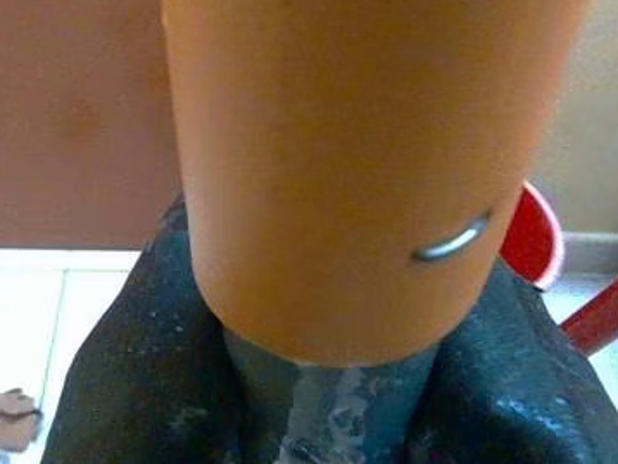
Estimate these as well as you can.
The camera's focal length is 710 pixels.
From the lens, pixel (x=544, y=257) is about 73.9 centimeters away.
The direct distance between pixel (x=71, y=142) and pixel (x=544, y=257) works out to 55.3 centimeters.
The z-distance from the camera to pixel (x=87, y=123) is 81.8 centimeters.
Between pixel (x=202, y=351) and pixel (x=611, y=288), the one that lies farther from the camera is pixel (x=611, y=288).
Comparing pixel (x=71, y=142) with pixel (x=460, y=395), the nearer to the camera is pixel (x=460, y=395).
